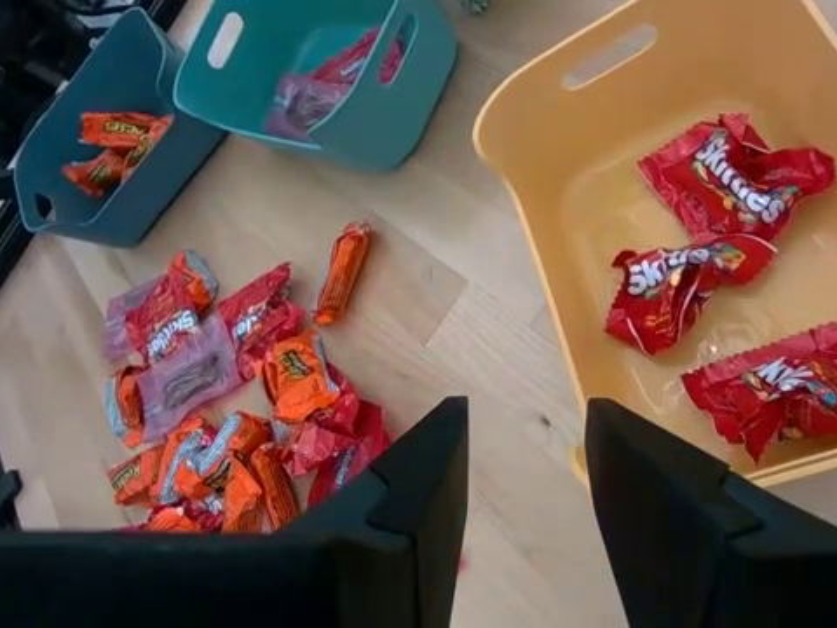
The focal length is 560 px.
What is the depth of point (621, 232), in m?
0.300
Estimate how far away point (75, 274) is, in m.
0.584
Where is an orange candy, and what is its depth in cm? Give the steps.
Location: (353, 243)
Endpoints: (325, 324), (358, 223)
Size in the image = sqrt((358 - 325)^2 + (324 - 223)^2) = 106 px
Real size: about 7.2 cm
Distance from the camera = focal length * real size / size in the image = 560 * 7.2 / 106 = 38.0 cm
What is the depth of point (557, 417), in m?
0.293
